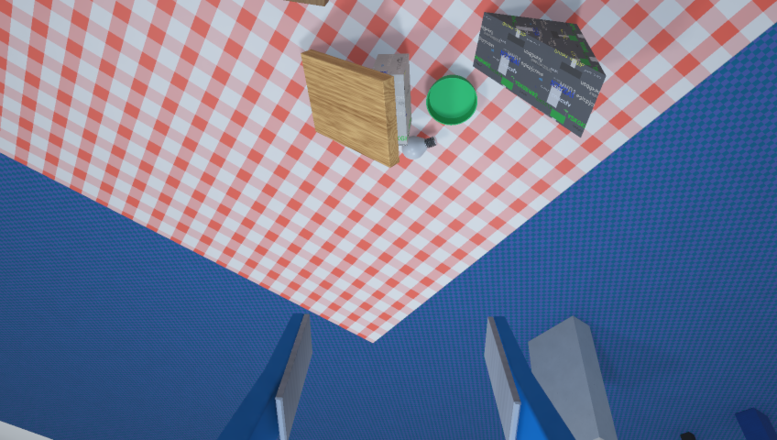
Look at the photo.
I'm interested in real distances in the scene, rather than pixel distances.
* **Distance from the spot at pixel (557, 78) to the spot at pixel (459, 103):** 5.2 inches
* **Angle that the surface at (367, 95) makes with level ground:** 38 deg
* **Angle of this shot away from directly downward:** 41 deg
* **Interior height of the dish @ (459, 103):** 0.4 inches
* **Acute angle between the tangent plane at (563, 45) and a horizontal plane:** 90 deg
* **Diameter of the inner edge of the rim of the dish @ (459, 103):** 2.0 inches
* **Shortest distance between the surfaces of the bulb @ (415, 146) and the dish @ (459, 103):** 0.7 inches
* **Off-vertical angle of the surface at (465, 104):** 89 deg
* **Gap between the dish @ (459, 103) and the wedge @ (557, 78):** 0.6 inches
